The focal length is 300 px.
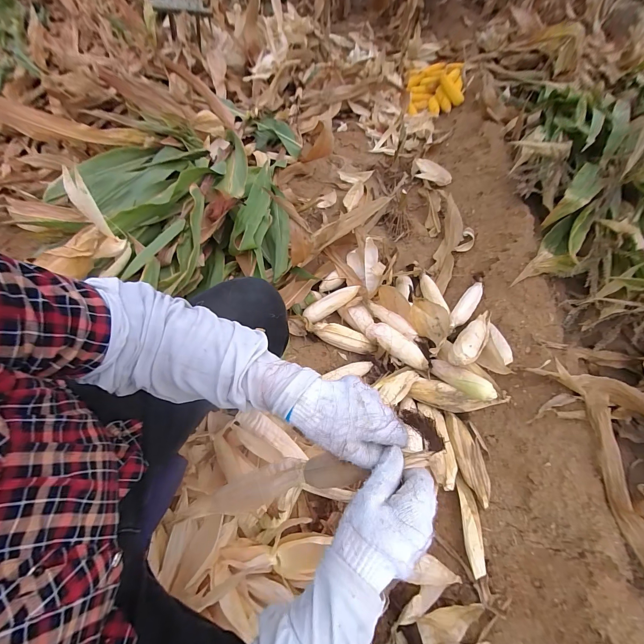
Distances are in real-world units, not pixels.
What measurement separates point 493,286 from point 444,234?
1.064 ft

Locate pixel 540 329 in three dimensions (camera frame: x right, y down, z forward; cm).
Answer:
(61.4, 2.1, 83.7)

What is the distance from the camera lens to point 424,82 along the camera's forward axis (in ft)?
6.026

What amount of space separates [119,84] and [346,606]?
1.730m

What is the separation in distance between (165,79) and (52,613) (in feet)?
7.195

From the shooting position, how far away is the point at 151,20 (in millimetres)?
1929

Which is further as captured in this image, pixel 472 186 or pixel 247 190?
pixel 472 186

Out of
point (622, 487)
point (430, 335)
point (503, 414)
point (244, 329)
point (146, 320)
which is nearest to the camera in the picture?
point (146, 320)

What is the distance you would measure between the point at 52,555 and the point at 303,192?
4.407ft

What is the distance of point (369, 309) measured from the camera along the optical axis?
932 mm

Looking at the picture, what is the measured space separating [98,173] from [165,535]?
1.086m

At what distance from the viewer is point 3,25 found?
155.7 cm

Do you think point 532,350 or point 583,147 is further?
point 583,147

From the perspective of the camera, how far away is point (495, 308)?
3.007ft

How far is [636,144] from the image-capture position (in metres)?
0.946

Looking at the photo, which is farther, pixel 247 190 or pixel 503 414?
pixel 247 190

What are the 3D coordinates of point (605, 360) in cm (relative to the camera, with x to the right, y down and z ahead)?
(77.2, 10.4, 81.1)

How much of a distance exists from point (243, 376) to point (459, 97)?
2.066m

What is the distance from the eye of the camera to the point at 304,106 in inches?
55.29

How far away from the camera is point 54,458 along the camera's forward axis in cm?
23.4

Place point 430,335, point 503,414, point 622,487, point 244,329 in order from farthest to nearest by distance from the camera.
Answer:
point 430,335 > point 503,414 > point 622,487 > point 244,329

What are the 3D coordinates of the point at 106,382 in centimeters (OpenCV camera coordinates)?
(-23.5, 6.6, 32.8)

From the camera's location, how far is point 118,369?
0.328 meters
